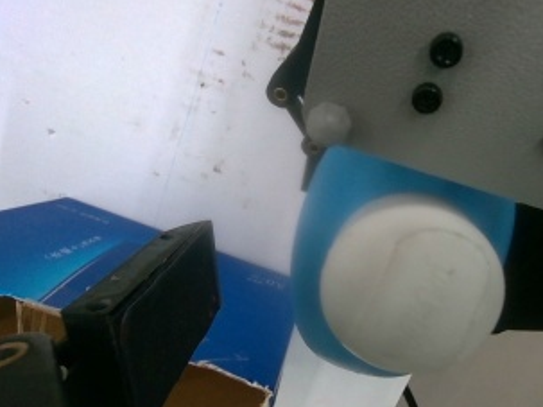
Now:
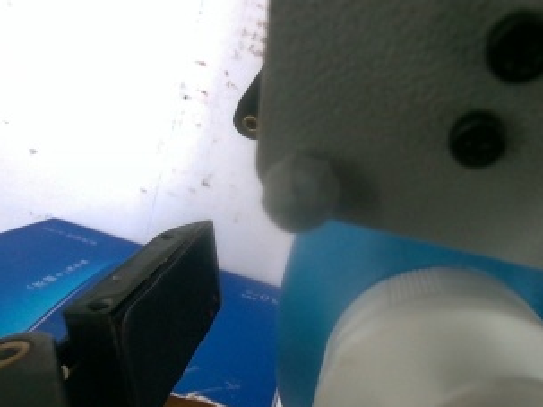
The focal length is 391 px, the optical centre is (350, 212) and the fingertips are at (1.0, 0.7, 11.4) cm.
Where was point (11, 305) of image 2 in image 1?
[29, 272]
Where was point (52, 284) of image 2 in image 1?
[68, 255]
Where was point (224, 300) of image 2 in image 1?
[227, 291]
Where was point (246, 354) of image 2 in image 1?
[253, 331]
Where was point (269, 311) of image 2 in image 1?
[275, 294]
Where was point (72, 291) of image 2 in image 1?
[86, 264]
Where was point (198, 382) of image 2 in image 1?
[209, 352]
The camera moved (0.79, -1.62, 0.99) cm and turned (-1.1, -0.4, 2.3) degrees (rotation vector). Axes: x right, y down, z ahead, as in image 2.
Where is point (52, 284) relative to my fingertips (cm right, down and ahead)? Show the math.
Match in image 1: (68, 255)
Lens distortion: small
With the camera's turn undone = (68, 255) rotated by (1.1, 0.4, -2.3) degrees = (75, 258)
Parallax in y = 258 - 284 = -26 px
Pixels from centre = 258 - 212 = 46 px
Depth = (focal length × move down - pixels from centre × move ahead) / parallax = (391 × (-1.62) - 46 × 0.99) / (-26) = (-633.42 - 45.54) / (-26) = -678.96 / (-26) = 26.1 cm
Right of the camera ≈ -20.1 cm
Down from the camera ≈ 4.9 cm
From the fingertips = (right, down, depth) - fingertips = (-20.1, 4.9, 26.1) - (1.0, 0.7, 11.4) = (-21.1, 4.2, 14.7) cm
Between the fingers? no
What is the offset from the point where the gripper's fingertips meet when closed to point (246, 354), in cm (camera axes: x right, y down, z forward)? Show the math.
Match in image 1: (253, 331)
Lens distortion: small
With the camera's turn undone = (253, 331) rotated by (1.1, 0.4, -2.3) degrees = (261, 326)
Parallax in y = 326 - 354 = -28 px
Pixels from centre = 326 - 212 = 114 px
Depth = (focal length × move down - pixels from centre × move ahead) / parallax = (391 × (-1.62) - 114 × 0.99) / (-28) = (-633.42 - 112.86) / (-28) = -746.28 / (-28) = 26.7 cm
Right of the camera = (x - centre x) × depth / focal length = (246 - 350) × 26.7 / 391 = -7.1 cm
Down from the camera = (y - centre y) × depth / focal length = (354 - 212) × 26.7 / 391 = 9.7 cm
From the fingertips = (right, down, depth) - fingertips = (-7.1, 9.7, 26.7) - (1.0, 0.7, 11.4) = (-8.1, 9.0, 15.3) cm
Between the fingers? no
